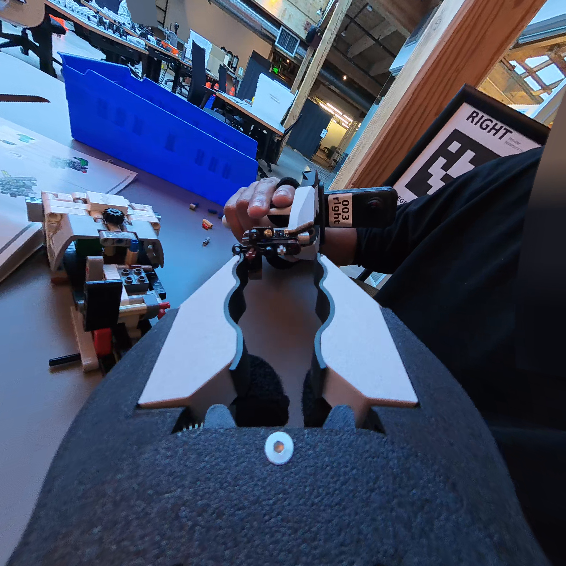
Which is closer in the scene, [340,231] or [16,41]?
[340,231]

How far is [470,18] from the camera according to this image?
1.914ft

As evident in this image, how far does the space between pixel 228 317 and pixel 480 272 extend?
0.330 meters

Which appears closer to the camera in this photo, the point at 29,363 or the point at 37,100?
the point at 29,363

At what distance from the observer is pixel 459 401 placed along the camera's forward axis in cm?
6.3

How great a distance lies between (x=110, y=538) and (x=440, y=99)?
3.208ft

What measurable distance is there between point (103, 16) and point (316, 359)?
420.7 cm

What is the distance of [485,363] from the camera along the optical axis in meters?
0.247

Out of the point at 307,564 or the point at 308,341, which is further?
the point at 308,341

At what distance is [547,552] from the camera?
0.563ft

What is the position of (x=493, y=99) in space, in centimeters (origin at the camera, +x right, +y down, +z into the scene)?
(44.0, -38.4, 49.7)

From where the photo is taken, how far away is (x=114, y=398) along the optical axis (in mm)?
63

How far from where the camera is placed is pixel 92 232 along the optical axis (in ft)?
0.529

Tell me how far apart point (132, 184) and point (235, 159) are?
0.161m

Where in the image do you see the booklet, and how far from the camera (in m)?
(46, 171), 0.277 m

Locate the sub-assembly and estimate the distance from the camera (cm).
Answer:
(269, 242), 14.7 cm

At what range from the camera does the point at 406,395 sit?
0.064 metres

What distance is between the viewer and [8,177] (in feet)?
0.785

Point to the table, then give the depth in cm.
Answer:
[36, 383], 14.0 cm

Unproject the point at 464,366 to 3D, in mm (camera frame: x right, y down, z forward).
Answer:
(198, 91, 259)
